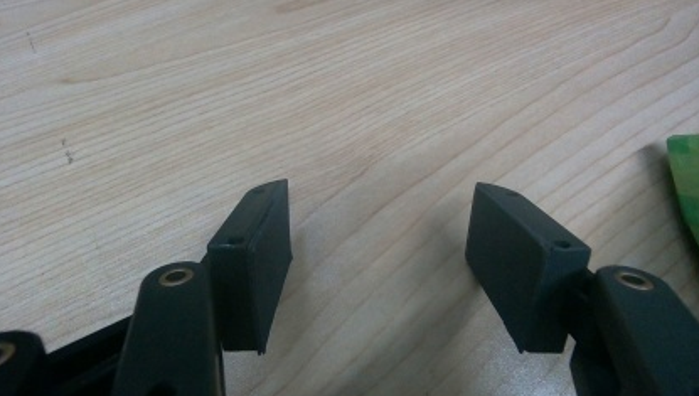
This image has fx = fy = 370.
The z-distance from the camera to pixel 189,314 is 0.055 meters.
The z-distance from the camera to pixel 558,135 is 0.132 meters.
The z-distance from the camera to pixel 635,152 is 0.129 meters.
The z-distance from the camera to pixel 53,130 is 0.129 meters.
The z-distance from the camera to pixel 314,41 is 0.154 meters.
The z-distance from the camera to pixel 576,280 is 0.069 meters.
